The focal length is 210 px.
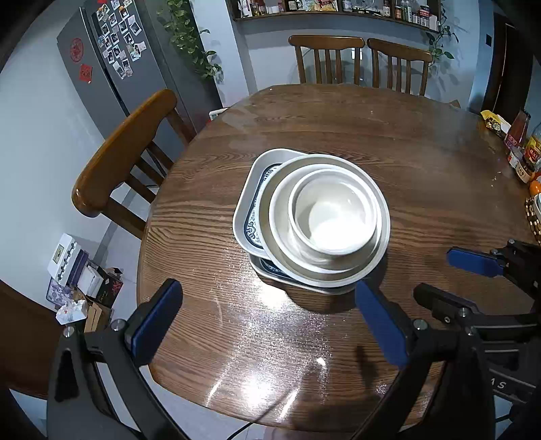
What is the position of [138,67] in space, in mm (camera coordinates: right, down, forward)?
(-728, -838, 712)

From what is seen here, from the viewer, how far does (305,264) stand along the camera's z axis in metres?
0.18

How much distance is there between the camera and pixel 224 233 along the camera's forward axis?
11.72 inches

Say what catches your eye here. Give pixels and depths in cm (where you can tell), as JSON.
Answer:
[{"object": "round white dish", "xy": [382, 237], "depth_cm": 19.3}, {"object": "floor", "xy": [125, 255], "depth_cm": 127.8}, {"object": "grey fridge", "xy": [111, 67]}, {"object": "small white bowl", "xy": [333, 213], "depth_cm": 20.4}, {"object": "round wooden table", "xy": [338, 135], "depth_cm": 39.2}, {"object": "wider white bowl", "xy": [280, 216], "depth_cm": 20.1}]

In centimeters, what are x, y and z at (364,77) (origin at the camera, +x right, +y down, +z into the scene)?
(63.3, -98.1, 106.1)

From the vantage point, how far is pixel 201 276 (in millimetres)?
263

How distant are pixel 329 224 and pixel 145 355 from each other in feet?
0.61

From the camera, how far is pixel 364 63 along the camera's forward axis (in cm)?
97.6

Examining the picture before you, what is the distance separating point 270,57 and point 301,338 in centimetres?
157.5

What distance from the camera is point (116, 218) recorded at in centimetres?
32.8

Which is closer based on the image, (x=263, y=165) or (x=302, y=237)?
(x=302, y=237)

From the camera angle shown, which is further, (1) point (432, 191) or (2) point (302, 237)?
(1) point (432, 191)

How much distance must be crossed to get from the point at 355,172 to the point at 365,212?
0.05m

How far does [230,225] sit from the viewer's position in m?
0.30

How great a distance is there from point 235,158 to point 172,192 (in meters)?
0.14

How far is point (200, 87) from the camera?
111.4cm

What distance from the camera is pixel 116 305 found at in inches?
41.48

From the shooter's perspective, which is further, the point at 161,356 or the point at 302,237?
the point at 161,356
